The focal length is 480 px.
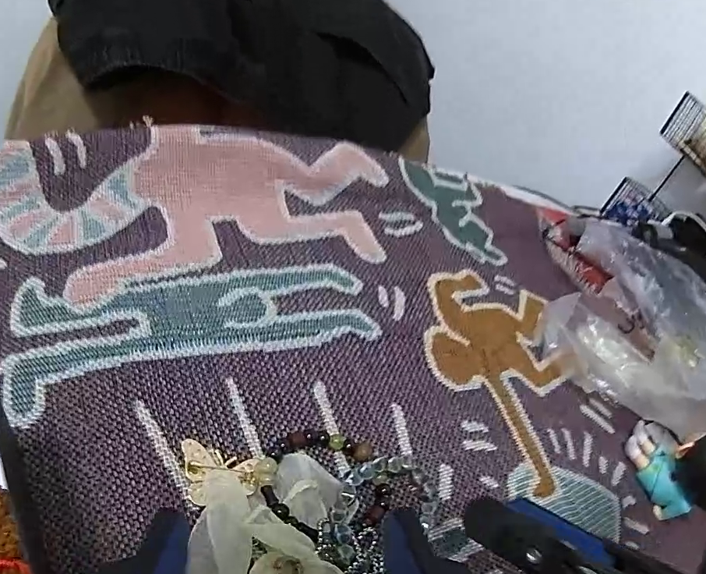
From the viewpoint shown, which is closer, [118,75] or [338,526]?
[338,526]

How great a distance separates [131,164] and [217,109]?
0.260 metres

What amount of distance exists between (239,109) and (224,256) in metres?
0.304

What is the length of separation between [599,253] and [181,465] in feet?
1.282

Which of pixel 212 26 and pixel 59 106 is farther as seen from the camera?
pixel 212 26

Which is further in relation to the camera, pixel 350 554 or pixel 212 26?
pixel 212 26

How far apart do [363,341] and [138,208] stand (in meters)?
0.177

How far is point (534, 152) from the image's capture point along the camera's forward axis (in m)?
1.005

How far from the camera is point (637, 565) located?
0.160 meters

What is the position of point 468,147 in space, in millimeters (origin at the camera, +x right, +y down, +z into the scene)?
(297, -361, 1168)

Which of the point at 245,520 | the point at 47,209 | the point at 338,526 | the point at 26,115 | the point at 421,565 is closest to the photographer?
the point at 421,565

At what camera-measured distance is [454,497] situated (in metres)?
0.238

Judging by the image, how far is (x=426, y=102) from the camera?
60.2 cm

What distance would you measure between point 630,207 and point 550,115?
1.173 feet

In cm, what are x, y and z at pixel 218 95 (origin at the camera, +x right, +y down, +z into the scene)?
(-14.6, -23.0, 51.6)

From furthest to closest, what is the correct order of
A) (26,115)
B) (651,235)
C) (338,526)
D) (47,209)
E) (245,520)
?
(651,235), (26,115), (47,209), (338,526), (245,520)

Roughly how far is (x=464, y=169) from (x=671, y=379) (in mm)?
946

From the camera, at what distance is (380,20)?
1.824 feet

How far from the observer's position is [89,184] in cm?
29.5

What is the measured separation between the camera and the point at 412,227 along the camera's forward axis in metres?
0.408

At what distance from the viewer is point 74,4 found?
37.8 centimetres

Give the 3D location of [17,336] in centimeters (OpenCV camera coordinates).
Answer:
(-17.1, 1.8, 20.3)

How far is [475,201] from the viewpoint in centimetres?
48.2
